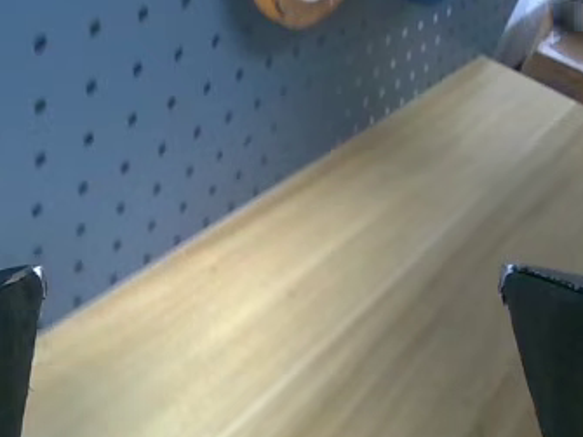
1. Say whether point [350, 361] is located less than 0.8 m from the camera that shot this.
yes
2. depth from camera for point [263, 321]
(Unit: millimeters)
360
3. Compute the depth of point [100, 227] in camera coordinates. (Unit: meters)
0.312
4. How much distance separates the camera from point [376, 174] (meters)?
0.488
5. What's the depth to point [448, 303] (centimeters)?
40.6
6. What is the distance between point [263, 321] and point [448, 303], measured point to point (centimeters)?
11.4
